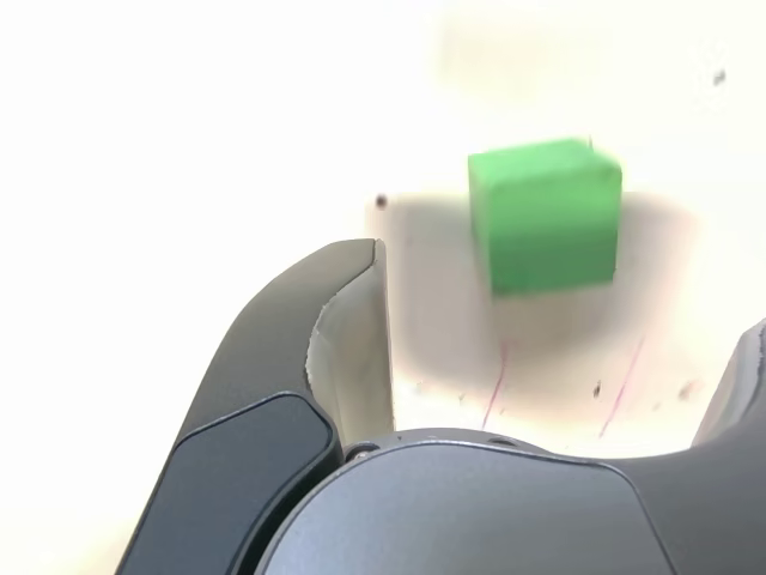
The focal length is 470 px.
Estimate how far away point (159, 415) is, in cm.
24.5
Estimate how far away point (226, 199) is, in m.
0.190
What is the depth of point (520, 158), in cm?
16.1
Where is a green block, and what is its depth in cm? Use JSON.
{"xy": [543, 198], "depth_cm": 14.5}
